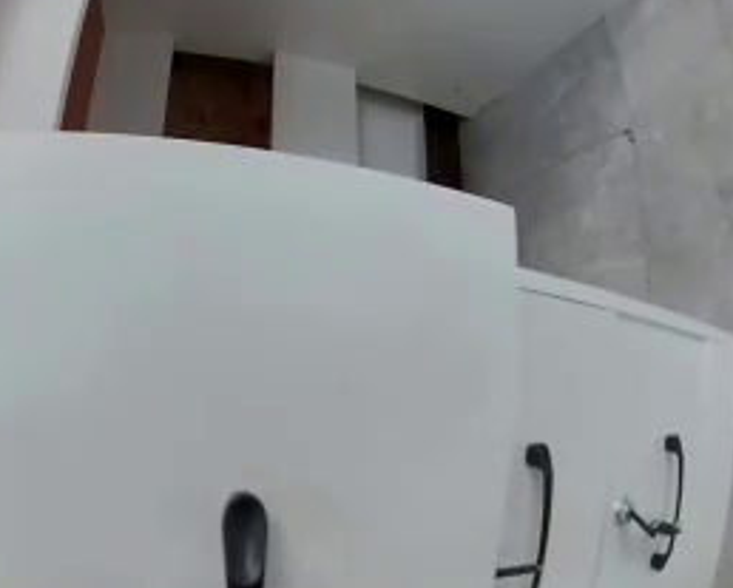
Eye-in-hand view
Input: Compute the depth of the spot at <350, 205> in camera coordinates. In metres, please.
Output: It's 0.114 m away.
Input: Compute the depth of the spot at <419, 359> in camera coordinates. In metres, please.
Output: It's 0.115 m away.
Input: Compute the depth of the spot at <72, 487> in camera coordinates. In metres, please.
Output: It's 0.073 m away.
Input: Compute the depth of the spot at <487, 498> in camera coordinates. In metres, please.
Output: It's 0.119 m away.
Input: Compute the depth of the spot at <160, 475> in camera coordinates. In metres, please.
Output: It's 0.082 m away.
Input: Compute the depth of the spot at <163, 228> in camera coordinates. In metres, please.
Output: It's 0.093 m away.
